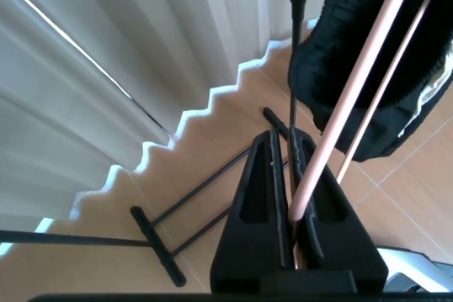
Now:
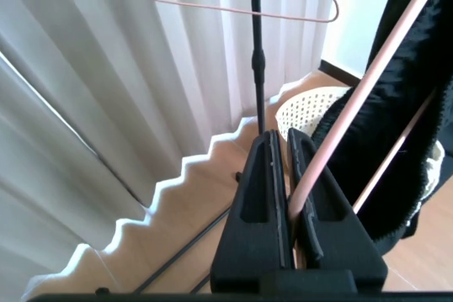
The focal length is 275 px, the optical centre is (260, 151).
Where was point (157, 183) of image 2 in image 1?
[184, 112]
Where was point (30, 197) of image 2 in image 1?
[61, 124]
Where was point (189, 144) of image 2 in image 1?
[218, 75]
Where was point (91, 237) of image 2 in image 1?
[121, 158]
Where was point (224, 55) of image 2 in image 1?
out of view
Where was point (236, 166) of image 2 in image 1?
[264, 99]
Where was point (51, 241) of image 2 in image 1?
[87, 162]
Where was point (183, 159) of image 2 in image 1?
[211, 90]
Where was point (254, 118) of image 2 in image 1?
[288, 45]
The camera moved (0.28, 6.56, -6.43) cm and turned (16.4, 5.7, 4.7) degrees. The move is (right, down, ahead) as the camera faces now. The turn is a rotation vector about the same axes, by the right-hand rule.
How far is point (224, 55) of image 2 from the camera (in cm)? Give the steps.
Same point in image 1: out of view, so can't triangulate
Estimated depth ~ 116.3 cm
